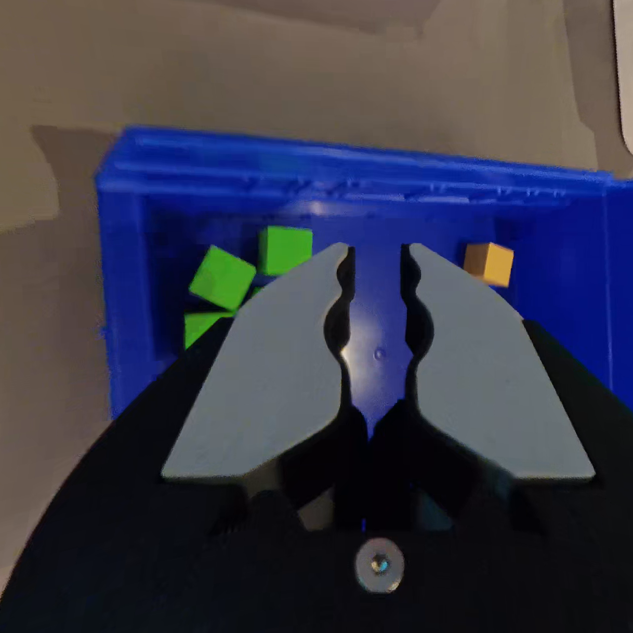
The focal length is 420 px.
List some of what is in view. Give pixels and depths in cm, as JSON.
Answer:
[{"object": "beige table", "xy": [150, 22], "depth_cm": 22.3}]

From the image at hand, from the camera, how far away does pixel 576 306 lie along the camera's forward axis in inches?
10.87

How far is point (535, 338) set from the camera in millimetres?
85

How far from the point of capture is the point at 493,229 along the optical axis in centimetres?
31.0

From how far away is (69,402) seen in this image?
233mm

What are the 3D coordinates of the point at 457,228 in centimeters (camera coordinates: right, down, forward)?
(10.8, -6.7, 29.8)

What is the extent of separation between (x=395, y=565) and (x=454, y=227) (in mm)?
280

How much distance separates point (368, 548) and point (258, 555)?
0.01 m

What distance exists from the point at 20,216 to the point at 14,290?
0.114ft

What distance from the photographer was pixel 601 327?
262 millimetres

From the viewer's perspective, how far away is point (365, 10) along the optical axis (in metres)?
0.26

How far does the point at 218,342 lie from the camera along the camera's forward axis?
93 millimetres

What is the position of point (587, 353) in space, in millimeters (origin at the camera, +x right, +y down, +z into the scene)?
(193, 26, 274)

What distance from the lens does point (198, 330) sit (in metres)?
0.22
